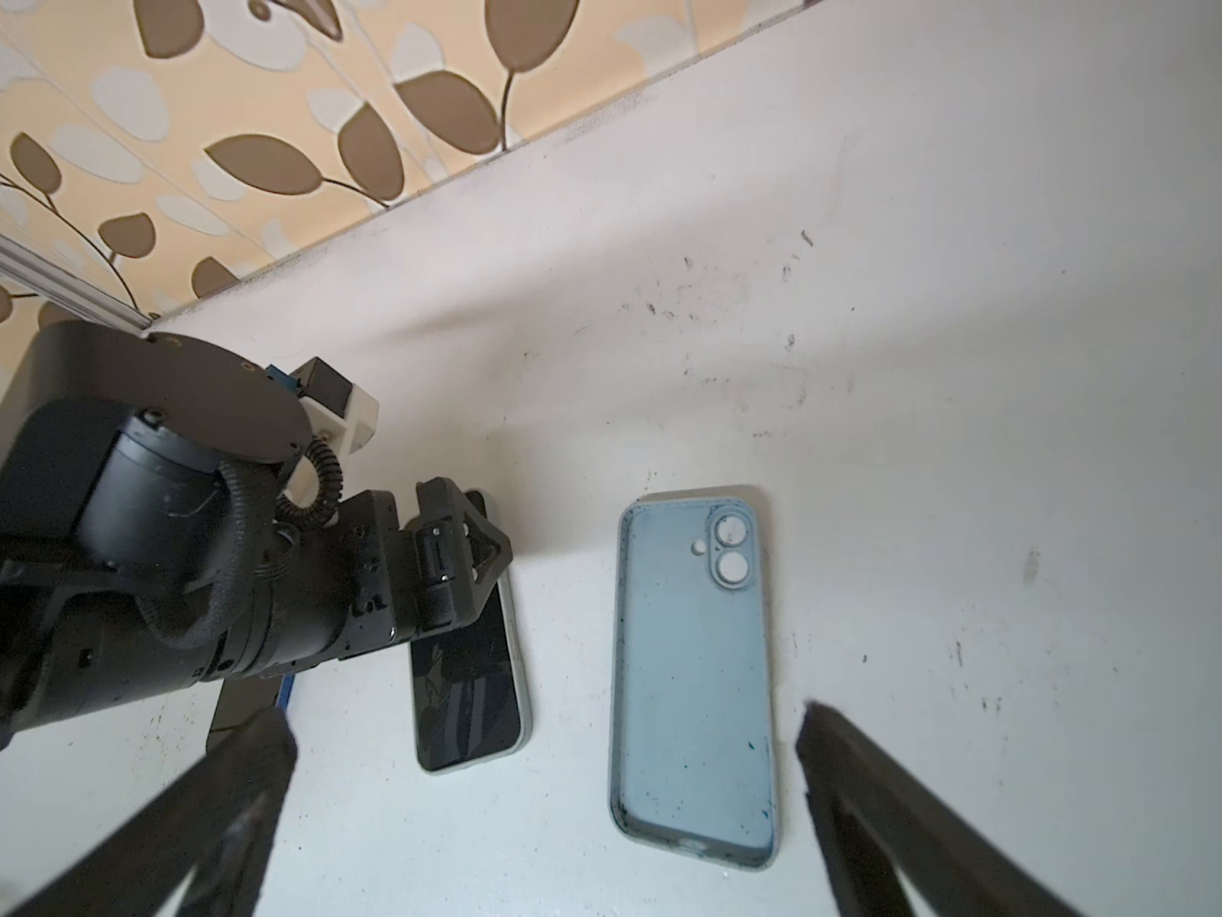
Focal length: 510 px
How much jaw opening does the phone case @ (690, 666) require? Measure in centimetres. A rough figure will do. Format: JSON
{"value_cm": 7}
